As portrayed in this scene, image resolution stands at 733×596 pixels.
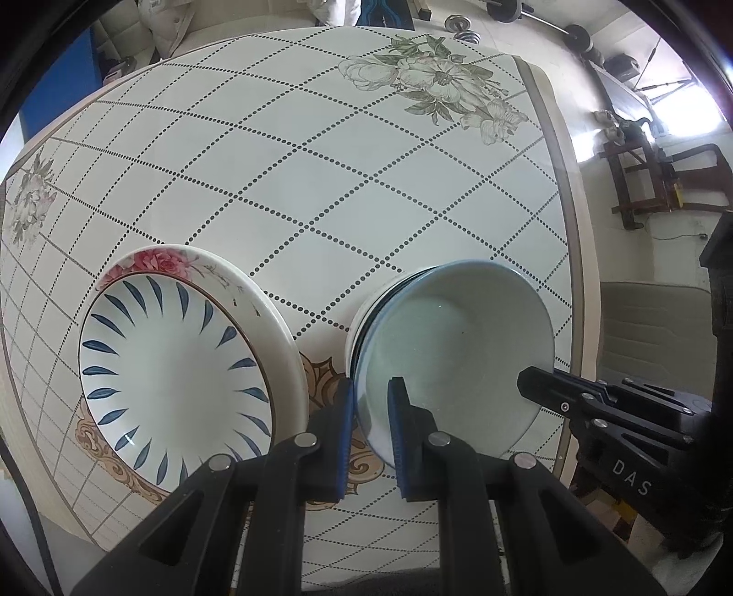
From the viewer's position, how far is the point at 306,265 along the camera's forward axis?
199 millimetres

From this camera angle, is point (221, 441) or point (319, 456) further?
point (221, 441)

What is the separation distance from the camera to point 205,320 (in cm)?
16.4

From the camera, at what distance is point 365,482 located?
22.6cm

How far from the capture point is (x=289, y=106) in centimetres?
18.1

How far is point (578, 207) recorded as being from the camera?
0.777 ft

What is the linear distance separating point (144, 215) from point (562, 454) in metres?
0.532

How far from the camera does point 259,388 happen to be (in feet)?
0.544

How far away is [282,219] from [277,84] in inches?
5.21

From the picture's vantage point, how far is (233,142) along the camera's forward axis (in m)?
0.178

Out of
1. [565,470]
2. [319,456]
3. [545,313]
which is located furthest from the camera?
[565,470]

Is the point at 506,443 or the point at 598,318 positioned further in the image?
the point at 598,318

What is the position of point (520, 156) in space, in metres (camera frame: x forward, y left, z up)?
(0.219, -0.152, 0.155)

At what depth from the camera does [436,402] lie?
17.6cm

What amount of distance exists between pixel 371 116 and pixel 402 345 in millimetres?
186

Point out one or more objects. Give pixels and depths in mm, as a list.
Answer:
- desk (321, 174): 194 mm
- rose-edged plate (158, 262): 145 mm

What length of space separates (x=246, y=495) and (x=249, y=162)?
0.707 ft

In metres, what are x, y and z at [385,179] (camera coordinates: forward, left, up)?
(0.202, -0.013, 0.103)
